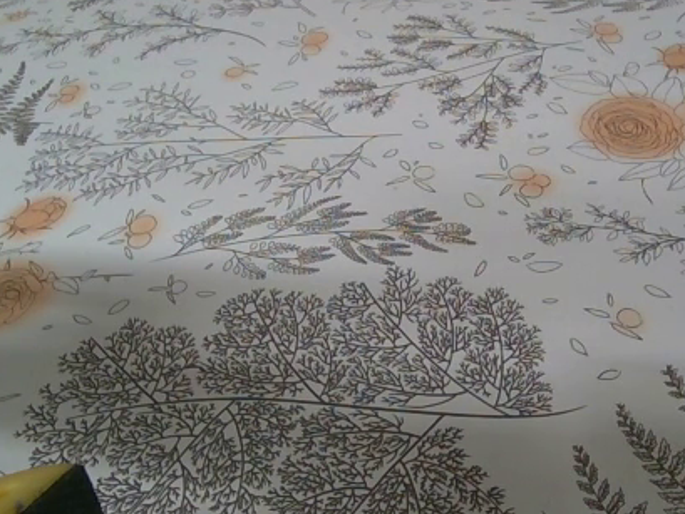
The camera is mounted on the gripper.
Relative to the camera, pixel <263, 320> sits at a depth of 21.6 centimeters.
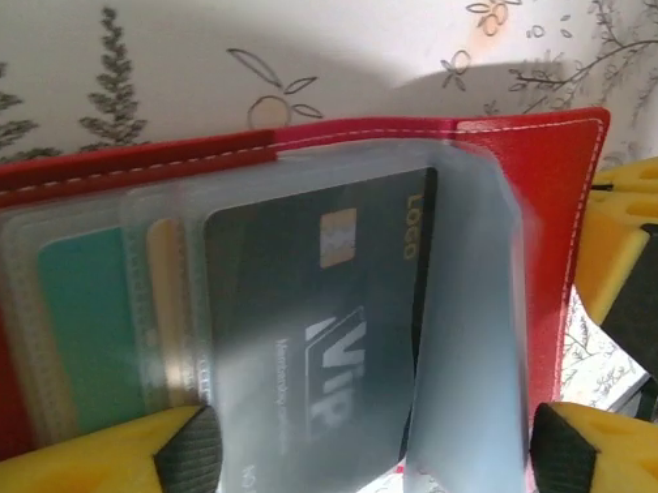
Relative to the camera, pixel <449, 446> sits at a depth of 12.9 centimeters.
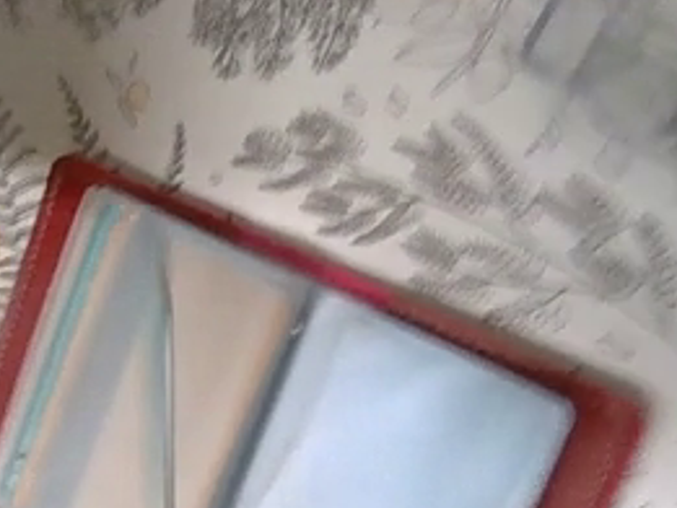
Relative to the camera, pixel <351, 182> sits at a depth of 23.9 centimeters.
